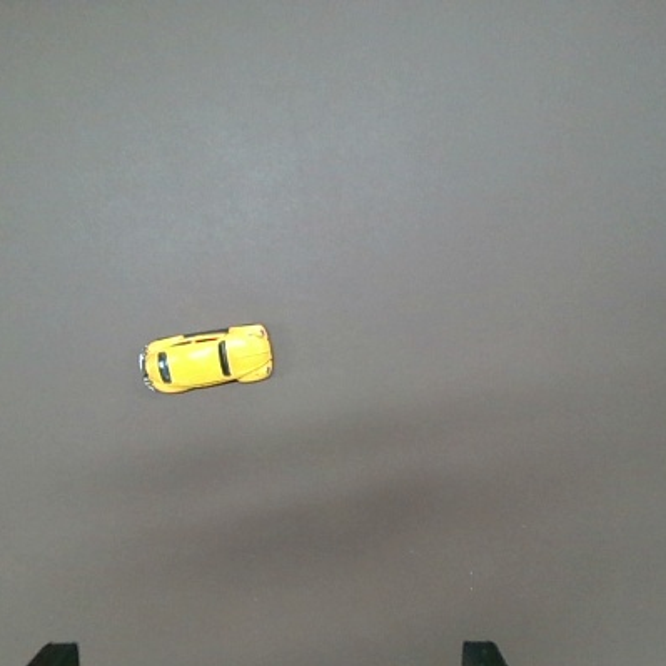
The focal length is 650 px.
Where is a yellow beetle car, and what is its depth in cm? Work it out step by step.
Pixel: (181, 363)
Edges: (141, 368), (271, 350)
Span in pixels = √((271 − 141)² + (368 − 350)²) = 131 px
Actual span ≈ 11.0 cm
Depth = focal length × actual span / span in pixels = 650 × 11.0 / 131 = 54.6 cm
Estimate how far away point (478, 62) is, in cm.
51.9
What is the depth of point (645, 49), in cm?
52.2
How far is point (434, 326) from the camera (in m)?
0.557
